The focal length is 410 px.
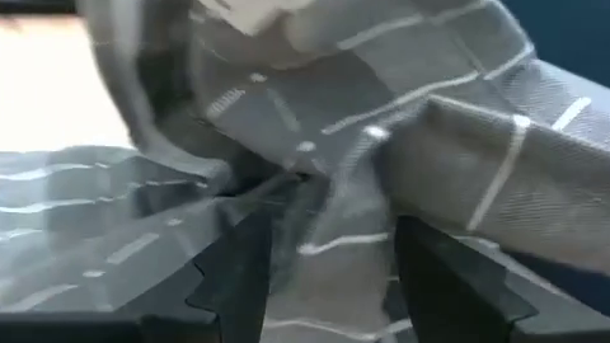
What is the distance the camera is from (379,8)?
0.090m

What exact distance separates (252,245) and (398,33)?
0.188 ft

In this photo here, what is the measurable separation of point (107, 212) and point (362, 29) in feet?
0.687

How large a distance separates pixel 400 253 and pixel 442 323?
2.4cm

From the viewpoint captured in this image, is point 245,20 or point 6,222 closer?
point 245,20

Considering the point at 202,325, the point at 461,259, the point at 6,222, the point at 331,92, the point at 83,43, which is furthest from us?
the point at 83,43

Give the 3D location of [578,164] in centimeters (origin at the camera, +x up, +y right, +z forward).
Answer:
(0.2, 5.8, 8.7)

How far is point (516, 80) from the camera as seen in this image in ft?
0.305

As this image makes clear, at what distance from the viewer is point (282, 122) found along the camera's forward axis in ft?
0.361

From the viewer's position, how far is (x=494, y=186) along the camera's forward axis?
0.093 meters

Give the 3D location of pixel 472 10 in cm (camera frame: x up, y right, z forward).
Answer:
(3.5, 3.6, 8.8)

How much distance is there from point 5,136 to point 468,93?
33.0 centimetres

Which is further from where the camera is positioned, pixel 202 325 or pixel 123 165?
pixel 123 165

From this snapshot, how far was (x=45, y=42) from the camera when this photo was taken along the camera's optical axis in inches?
16.90

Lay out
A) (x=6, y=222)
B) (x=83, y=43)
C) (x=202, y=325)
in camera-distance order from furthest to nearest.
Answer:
(x=83, y=43), (x=6, y=222), (x=202, y=325)

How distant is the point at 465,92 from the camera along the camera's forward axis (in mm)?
94

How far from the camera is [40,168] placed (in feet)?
0.901

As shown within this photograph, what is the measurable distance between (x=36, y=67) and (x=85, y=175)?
0.194 metres

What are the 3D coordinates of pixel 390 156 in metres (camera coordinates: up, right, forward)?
(0.004, 0.021, 0.100)

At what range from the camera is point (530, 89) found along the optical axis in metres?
0.093

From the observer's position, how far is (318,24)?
0.093 metres

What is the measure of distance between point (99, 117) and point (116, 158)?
93mm

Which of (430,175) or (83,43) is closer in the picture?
(430,175)
